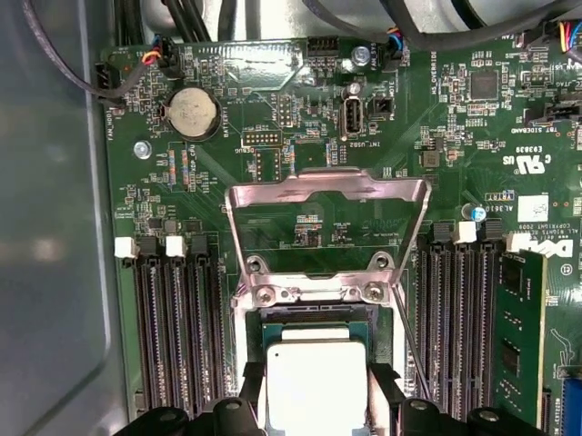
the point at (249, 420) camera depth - 3.8 in
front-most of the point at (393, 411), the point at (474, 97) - The point at (393, 411)
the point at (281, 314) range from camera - 6.2 in
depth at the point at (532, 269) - 5.1 in
